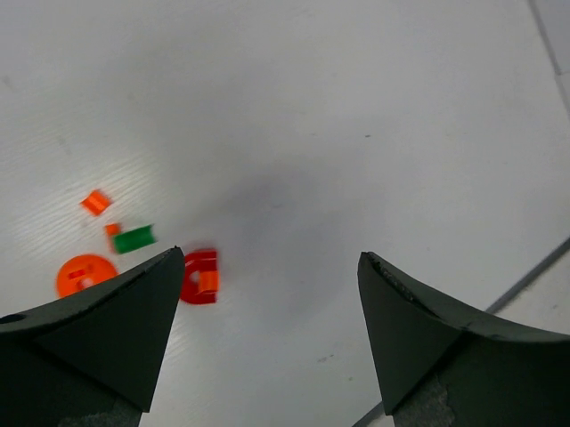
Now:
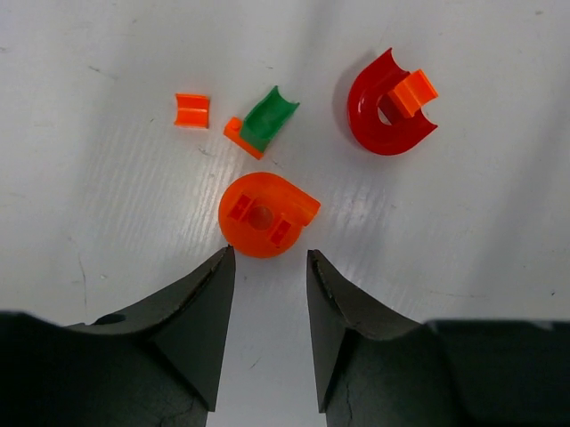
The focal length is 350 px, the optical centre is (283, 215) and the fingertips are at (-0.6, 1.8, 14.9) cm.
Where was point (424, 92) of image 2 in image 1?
[214, 285]
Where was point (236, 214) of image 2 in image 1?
[73, 275]
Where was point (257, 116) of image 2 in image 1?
[133, 234]
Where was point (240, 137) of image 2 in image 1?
[110, 237]
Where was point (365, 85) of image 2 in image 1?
[194, 258]
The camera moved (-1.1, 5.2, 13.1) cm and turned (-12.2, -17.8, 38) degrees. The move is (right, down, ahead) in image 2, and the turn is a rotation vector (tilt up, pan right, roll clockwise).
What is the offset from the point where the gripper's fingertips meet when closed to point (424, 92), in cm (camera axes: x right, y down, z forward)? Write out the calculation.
Same point in image 1: (214, 285)
Lens distortion: small
With the camera's turn undone = (214, 285) rotated by (12.2, 17.8, -38) degrees = (350, 206)
Parallax in y = 206 - 92 = 114 px
Pixels from centre = 206 - 215 = -9 px
Depth = (focal length × move down - pixels from centre × move ahead) / parallax = (350 × 5.2 - (-9) × 13.1) / 114 = (1820 - (-117.9)) / 114 = 1937.9 / 114 = 17.0 cm
Right of the camera = (x - centre x) × depth / focal length = (424 - 283) × 17.0 / 350 = 6.8 cm
Down from the camera = (y - centre y) × depth / focal length = (92 - 215) × 17.0 / 350 = -6.0 cm
Offset = (right, down, depth) - fingertips = (6.8, -6.0, 17.0) - (-0.6, 1.8, 14.9) = (7.4, -7.8, 2.1) cm
If I closed now, would that point be between the fingertips? no
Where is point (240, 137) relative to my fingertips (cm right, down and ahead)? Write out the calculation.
Same point in image 1: (110, 237)
Lens distortion: small
With the camera's turn undone = (110, 237) rotated by (12.2, 17.8, -38) degrees = (247, 227)
Parallax in y = 227 - 137 = 90 px
Pixels from centre = 227 - 215 = 12 px
Depth = (focal length × move down - pixels from centre × move ahead) / parallax = (350 × 5.2 - 12 × 13.1) / 90 = (1820 - 157.2) / 90 = 1662.8 / 90 = 18.5 cm
Right of the camera = (x - centre x) × depth / focal length = (240 - 283) × 18.5 / 350 = -2.3 cm
Down from the camera = (y - centre y) × depth / focal length = (137 - 215) × 18.5 / 350 = -4.1 cm
Offset = (right, down, depth) - fingertips = (-2.3, -4.1, 18.5) - (-0.6, 1.8, 14.9) = (-1.7, -5.9, 3.6) cm
If I closed now, would that point be between the fingertips? no
